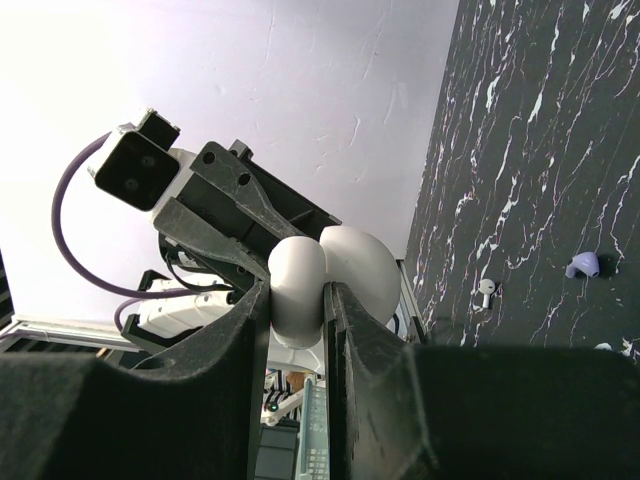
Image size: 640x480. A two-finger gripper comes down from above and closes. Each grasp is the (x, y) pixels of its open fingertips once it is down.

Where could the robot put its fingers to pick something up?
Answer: [[582, 246], [603, 290]]

